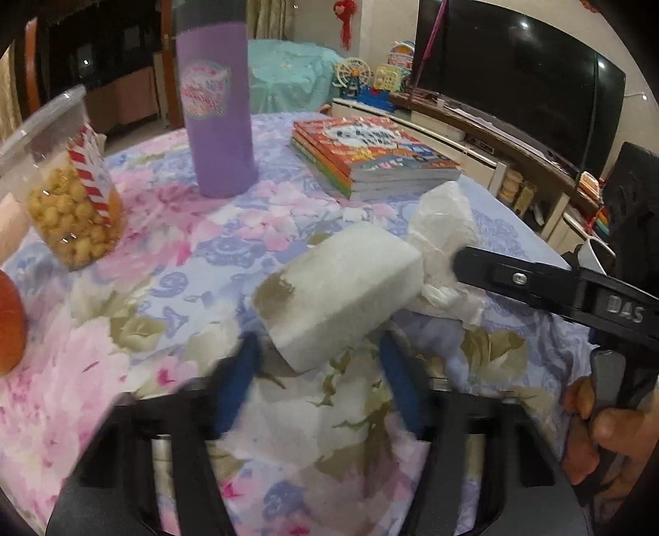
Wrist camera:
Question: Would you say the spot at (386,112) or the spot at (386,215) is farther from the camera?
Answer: The spot at (386,112) is more distant.

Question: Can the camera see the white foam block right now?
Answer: yes

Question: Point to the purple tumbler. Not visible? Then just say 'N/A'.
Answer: (218,107)

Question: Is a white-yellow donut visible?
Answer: no

